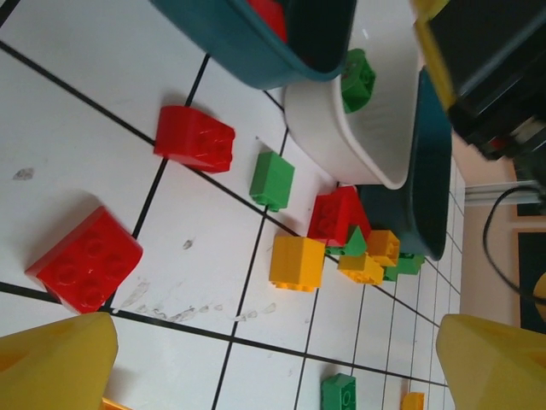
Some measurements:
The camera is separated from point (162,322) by 8.1 in.
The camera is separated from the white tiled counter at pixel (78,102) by 7.0 in.
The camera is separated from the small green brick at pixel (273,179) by 10.7 in.
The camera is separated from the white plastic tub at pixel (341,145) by 11.3 in.
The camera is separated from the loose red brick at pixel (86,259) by 6.3 in.
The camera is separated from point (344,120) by 10.3 in.
